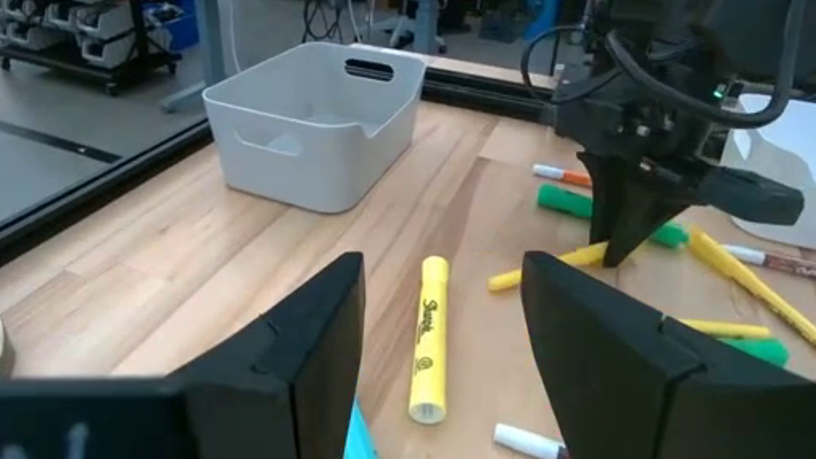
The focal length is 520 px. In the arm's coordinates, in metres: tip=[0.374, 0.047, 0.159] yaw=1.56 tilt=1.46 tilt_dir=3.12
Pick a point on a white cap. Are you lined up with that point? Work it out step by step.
White cap: pixel (515, 438)
Going straight down, the gripper lands: below the image
Offset right in the image ≈ 0.060 m
Offset up in the image ≈ 0.084 m
Image right, in the arm's axes = (cos(yaw), sin(yaw)) = (cos(1.56), sin(1.56)) = (0.011, 1.000)
Image up, in the arm's axes = (-sin(yaw), cos(yaw)) = (-1.000, 0.011)
Move = offset right * image right + offset up * image up = 0.060 * (0.011, 1.000) + 0.084 * (-1.000, 0.011) = (-0.083, 0.061) m
New position = tip + move = (0.374, 0.047) + (-0.083, 0.061) = (0.291, 0.108) m
Length of the move = sqrt((-0.083)^2 + 0.061^2) = 0.103 m
Lined up (within 0.02 m)? 0.103 >= 0.02, so no
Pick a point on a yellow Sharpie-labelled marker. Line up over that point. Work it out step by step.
Yellow Sharpie-labelled marker: pixel (586, 255)
Going straight down, the gripper lands: below the image
Offset right in the image ≈ 0.138 m
Offset up in the image ≈ 0.228 m
Image right, in the arm's axes = (cos(yaw), sin(yaw)) = (cos(1.56), sin(1.56)) = (0.011, 1.000)
Image up, in the arm's axes = (-sin(yaw), cos(yaw)) = (-1.000, 0.011)
Move = offset right * image right + offset up * image up = 0.138 * (0.011, 1.000) + 0.228 * (-1.000, 0.011) = (-0.226, 0.141) m
New position = tip + move = (0.374, 0.047) + (-0.226, 0.141) = (0.148, 0.188) m
Length of the move = sqrt((-0.226)^2 + 0.141^2) = 0.266 m
Lined up to begin with (within 0.02 m)? 0.266 >= 0.02, so no
